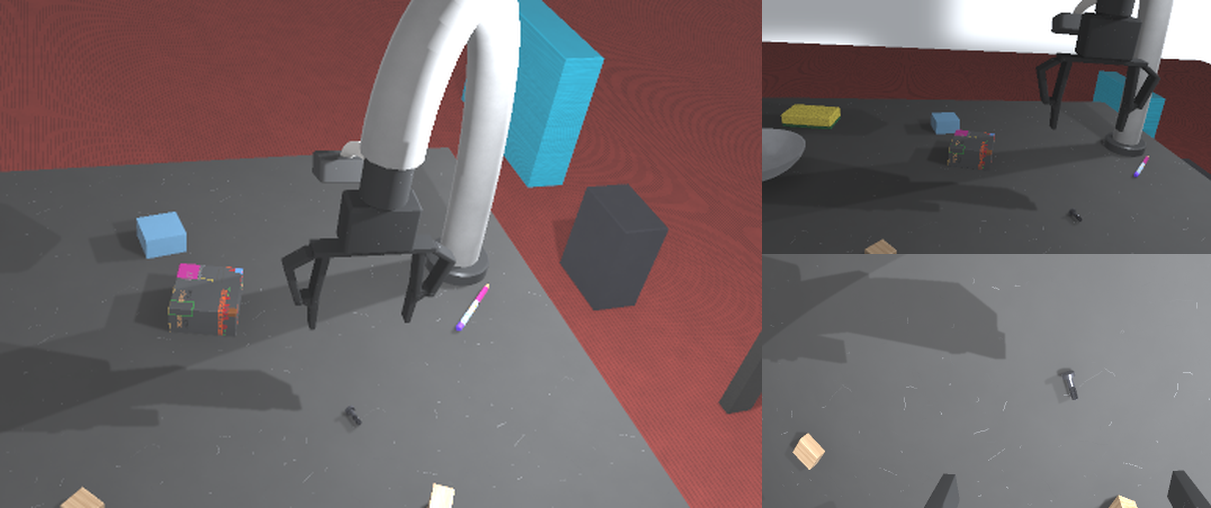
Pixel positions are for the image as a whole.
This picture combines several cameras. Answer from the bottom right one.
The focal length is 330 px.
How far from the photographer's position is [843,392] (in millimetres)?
316

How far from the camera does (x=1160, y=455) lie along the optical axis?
0.278m

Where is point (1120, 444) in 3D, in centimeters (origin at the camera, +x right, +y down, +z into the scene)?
(12.2, 5.9, 28.1)

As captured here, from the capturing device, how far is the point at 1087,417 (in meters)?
0.279

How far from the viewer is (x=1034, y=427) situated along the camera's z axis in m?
0.291

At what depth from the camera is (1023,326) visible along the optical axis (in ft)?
0.873

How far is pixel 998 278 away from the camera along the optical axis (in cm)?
25.8

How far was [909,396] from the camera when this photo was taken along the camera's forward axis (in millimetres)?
303

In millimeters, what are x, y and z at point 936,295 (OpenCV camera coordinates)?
(-43, -71, 271)

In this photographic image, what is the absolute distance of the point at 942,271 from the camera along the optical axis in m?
0.264

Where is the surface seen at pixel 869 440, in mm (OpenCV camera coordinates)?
(-124, 61, 328)

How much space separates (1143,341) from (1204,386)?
76 mm

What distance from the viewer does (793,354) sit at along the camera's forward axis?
0.315 metres
